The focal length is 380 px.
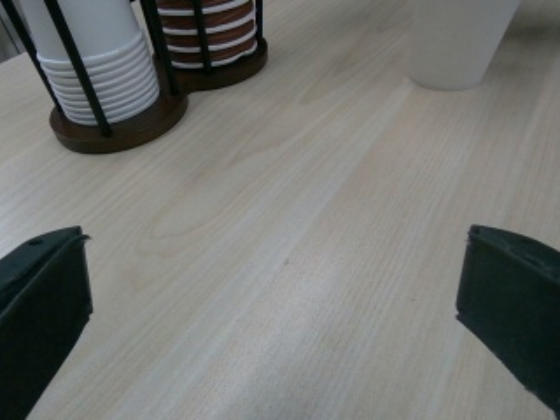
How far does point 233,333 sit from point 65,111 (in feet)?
0.687

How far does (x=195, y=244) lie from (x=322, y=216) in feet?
0.230

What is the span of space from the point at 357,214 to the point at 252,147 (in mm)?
88

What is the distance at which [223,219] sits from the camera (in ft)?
0.688

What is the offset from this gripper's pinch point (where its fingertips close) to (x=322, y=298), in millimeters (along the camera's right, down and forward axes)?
(20, 32, 60)

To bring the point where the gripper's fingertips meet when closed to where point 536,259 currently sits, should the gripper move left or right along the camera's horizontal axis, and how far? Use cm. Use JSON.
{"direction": "right", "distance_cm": 4.8}

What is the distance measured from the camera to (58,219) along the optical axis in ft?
0.702

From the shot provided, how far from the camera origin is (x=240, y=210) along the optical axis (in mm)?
214

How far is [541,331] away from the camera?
72 mm

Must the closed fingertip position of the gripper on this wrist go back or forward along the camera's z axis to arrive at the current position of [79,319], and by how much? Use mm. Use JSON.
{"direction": "back", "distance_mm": 37}

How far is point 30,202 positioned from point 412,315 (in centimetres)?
22.7

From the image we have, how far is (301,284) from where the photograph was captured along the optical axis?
0.179m

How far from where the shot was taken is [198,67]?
0.307 m

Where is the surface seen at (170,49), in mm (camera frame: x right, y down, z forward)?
(-89, -131, 302)

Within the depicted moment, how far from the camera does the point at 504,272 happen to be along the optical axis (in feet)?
0.260

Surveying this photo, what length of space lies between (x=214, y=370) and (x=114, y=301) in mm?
61

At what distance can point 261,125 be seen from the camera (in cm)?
27.4

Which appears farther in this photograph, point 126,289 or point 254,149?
point 254,149

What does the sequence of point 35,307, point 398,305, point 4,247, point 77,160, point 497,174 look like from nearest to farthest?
point 35,307 → point 398,305 → point 4,247 → point 497,174 → point 77,160

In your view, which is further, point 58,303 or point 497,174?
point 497,174

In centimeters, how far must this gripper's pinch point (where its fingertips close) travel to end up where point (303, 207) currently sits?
10.2

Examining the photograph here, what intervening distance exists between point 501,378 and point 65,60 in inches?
11.04

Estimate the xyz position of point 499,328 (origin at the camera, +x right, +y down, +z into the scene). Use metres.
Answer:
(0.045, 0.024, 0.082)

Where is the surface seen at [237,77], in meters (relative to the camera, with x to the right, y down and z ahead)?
(-0.036, -0.110, 0.315)

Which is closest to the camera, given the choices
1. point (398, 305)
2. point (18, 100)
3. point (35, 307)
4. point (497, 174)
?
point (35, 307)

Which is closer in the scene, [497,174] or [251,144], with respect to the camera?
[497,174]

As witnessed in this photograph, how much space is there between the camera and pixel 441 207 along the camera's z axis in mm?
211
